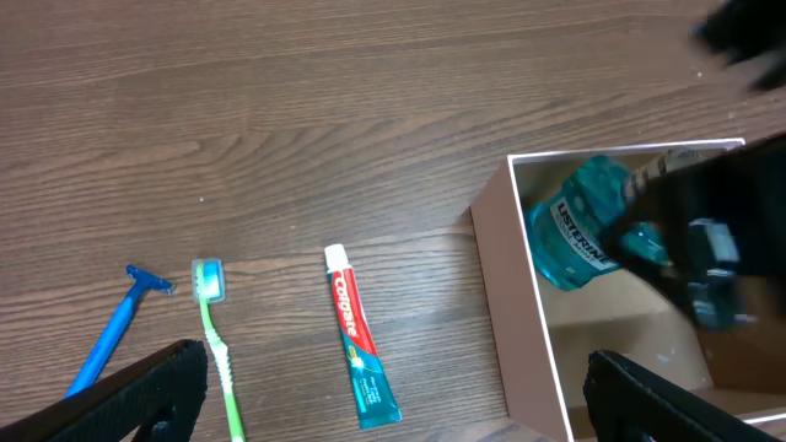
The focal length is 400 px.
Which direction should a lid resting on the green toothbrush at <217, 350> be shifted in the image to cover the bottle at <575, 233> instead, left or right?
Right

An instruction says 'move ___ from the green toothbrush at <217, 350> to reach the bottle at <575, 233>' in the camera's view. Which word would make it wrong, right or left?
Left

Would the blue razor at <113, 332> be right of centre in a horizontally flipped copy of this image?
Yes

